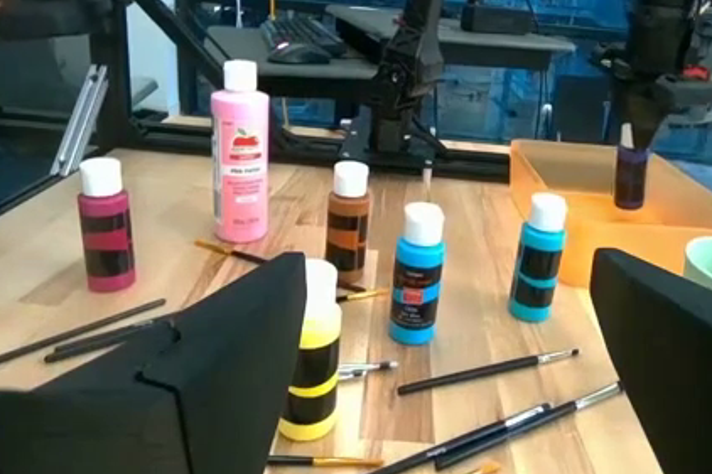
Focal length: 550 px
Prompt: To stop the tall pink bottle at (240, 102) from being pushed sideways into the small paint bottle at (420, 248), which side of the tall pink bottle at (240, 102) should a stopper go on, right or left, as the camera sees it?
Response: right

Prompt: A gripper starting at the camera moves straight at a fixed speed. Which of the yellow bottle at (307, 419) or the tall pink bottle at (240, 102) takes less time to reach?
Response: the yellow bottle

Prompt: Reading the picture downward from its upper edge, which comes last, the small paint bottle at (420, 248) or the yellow bottle at (307, 419)?
Response: the yellow bottle

Prompt: Would the tall pink bottle at (240, 102) mostly fit inside a crop of the image's right half?
Response: no

Prompt: If someone meant to list the yellow bottle at (307, 419) and the small paint bottle at (420, 248) from left to right but mistakenly went right to left, which would they name first, the yellow bottle at (307, 419) or the small paint bottle at (420, 248)?
Response: the small paint bottle

Prompt: Would the yellow bottle at (307, 419) need a longer hook than the tall pink bottle at (240, 102) to pull it in to the camera?
Response: no

